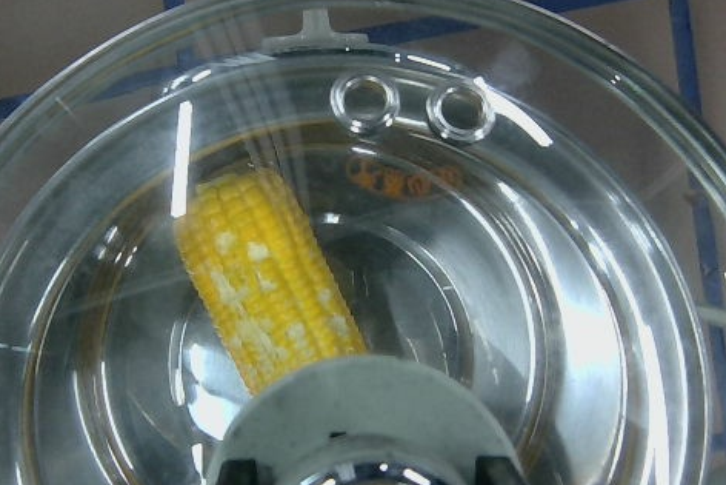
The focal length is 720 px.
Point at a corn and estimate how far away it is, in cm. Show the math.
Pixel: (249, 250)
Endpoints: (205, 303), (320, 250)
Size in the image = sqrt((320 - 205)^2 + (303 - 250)^2) = 127 px
Actual size: about 4.7 cm
Depth = focal length * actual size / size in the image = 720 * 4.7 / 127 = 26.6 cm
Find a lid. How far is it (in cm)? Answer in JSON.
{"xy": [536, 168], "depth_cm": 21.7}
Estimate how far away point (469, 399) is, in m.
0.151
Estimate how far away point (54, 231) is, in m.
0.203
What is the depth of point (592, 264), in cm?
23.0
